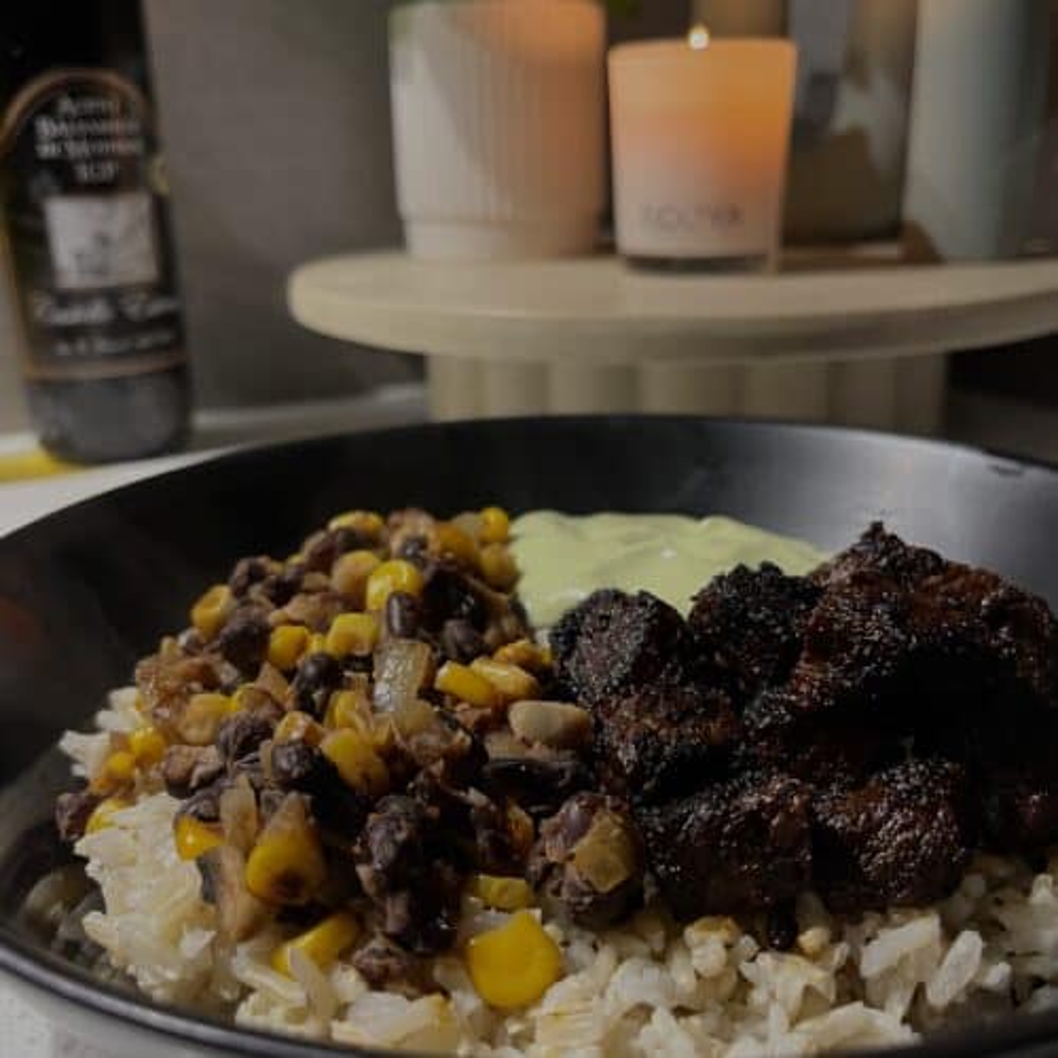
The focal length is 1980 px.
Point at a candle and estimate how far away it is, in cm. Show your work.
Position in the image: (701, 147)
Opposite edges: (690, 261), (703, 28)
Size in pixels = sqrt((703 - 690)**2 + (261 - 28)**2) = 233 px
True size ~ 8.3 cm
Distance = focal length * true size / size in pixels = 1980 * 8.3 / 233 = 70.5 cm
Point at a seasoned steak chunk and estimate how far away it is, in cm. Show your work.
Position in the image: (731, 845)
Opposite edges: (650, 866), (809, 824)
Size in pixels = sqrt((809 - 650)**2 + (866 - 824)**2) = 164 px
True size ~ 3.3 cm
Distance = focal length * true size / size in pixels = 1980 * 3.3 / 164 = 39.8 cm
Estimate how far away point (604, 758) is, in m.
0.428
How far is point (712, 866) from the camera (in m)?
0.402
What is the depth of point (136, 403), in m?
0.736
